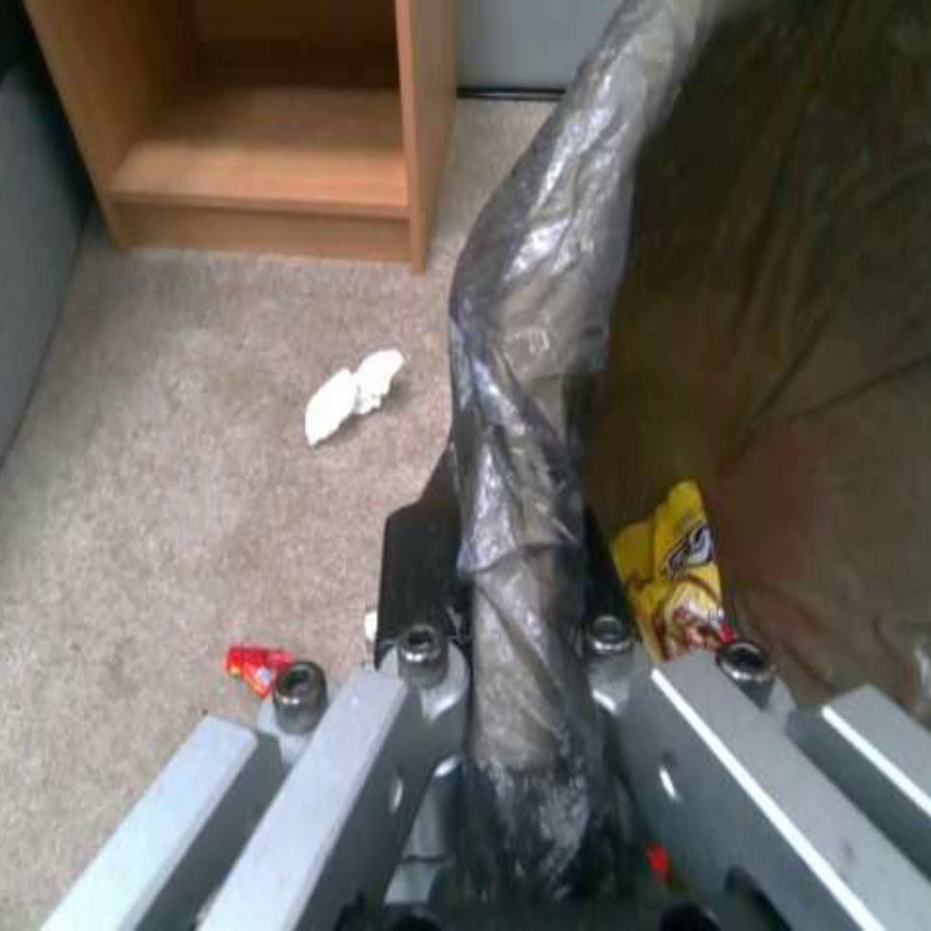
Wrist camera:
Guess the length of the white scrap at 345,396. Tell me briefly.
It comes to about 11.2 centimetres.
